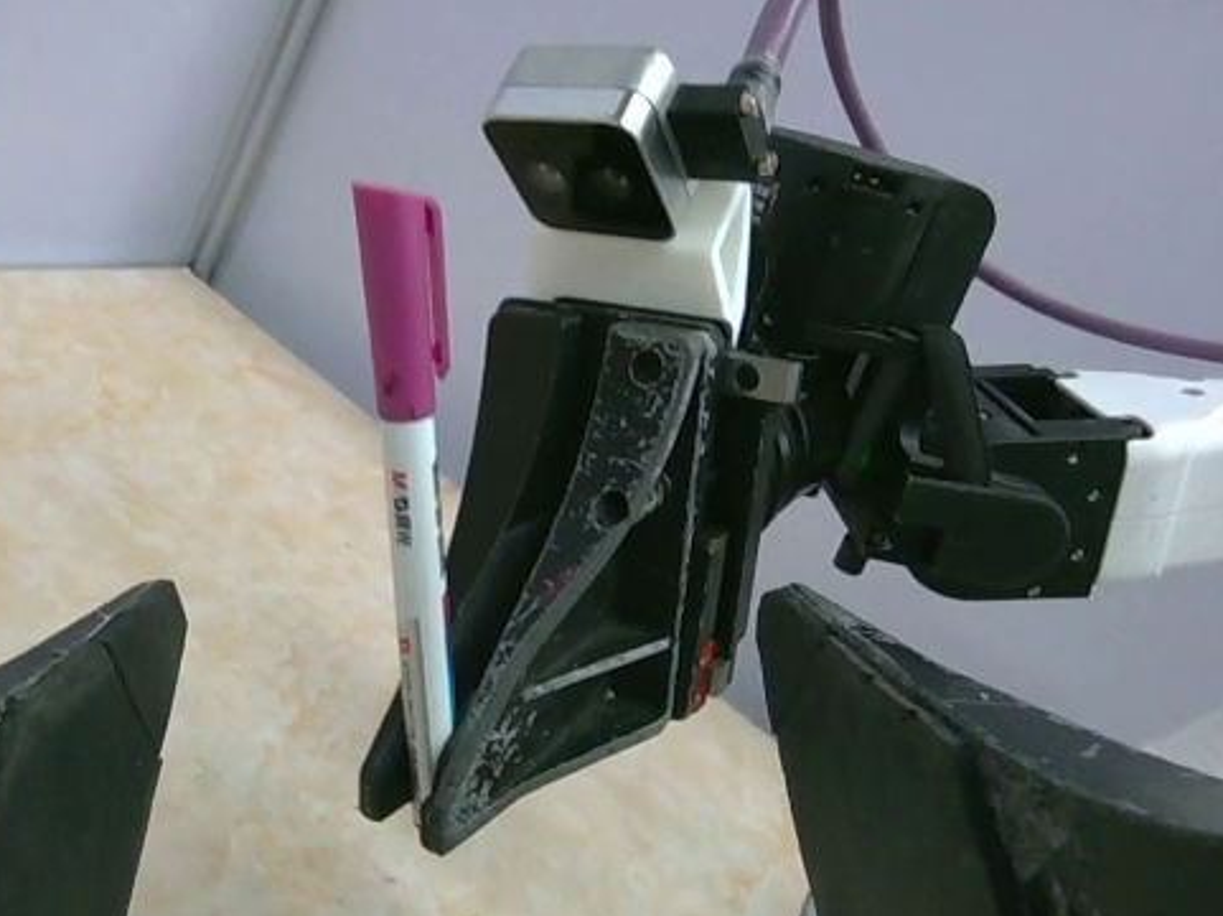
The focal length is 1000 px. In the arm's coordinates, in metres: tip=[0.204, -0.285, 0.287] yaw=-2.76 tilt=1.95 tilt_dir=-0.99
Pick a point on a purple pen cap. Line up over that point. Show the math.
Purple pen cap: at (400, 225)
Where the gripper would land: below the image
Gap right in the image ≈ -0.033 m
Gap up in the image ≈ 0.030 m
Image right, in the arm's axes = (cos(yaw), sin(yaw)) = (cos(-2.76), sin(-2.76)) = (-0.928, -0.372)
Image up, in the arm's axes = (-sin(yaw), cos(yaw)) = (0.372, -0.928)
Move = gap right · image right + gap up · image up = -0.033 · (-0.928, -0.372) + 0.030 · (0.372, -0.928) = (0.042, -0.016) m
Target = tip + move = (0.204, -0.285) + (0.042, -0.016) = (0.246, -0.301) m
Length of the move = √(0.042² + (-0.016)²) = 0.045 m
Lined up to begin with (within 0.02 m)? 0.045 ≥ 0.02, so no
